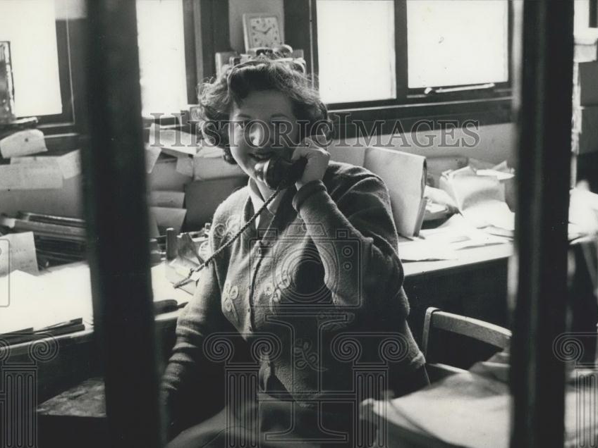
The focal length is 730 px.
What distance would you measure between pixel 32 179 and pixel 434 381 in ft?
4.50

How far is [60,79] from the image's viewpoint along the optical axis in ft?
7.65

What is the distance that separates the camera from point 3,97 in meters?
2.24

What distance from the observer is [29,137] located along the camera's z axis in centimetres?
226

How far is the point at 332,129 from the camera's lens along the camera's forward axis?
2.36 m

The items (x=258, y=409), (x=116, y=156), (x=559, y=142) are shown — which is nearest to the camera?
(x=116, y=156)

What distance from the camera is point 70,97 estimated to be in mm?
2335

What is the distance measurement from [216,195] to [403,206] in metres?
0.65

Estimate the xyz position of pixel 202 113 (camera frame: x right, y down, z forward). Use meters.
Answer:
(-0.26, -0.30, 2.00)

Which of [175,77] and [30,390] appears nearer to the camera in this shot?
[30,390]

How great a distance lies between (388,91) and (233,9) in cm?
74

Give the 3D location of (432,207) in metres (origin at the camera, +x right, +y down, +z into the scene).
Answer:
(0.47, -0.06, 2.57)

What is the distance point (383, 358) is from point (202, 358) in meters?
0.43

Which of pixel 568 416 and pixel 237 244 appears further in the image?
pixel 237 244

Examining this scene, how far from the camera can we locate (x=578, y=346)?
1.77 meters

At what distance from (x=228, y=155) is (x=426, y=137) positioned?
118 centimetres

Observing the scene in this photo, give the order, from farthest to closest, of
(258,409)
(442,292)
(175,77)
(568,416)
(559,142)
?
(175,77) → (442,292) → (258,409) → (568,416) → (559,142)

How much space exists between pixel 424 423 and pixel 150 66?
1.63m

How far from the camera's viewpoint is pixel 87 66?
0.43 metres

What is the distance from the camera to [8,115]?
2.25 meters

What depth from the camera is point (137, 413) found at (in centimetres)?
48

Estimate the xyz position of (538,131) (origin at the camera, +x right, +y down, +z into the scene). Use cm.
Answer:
(18, -7, 56)

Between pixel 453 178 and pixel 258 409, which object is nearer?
pixel 258 409
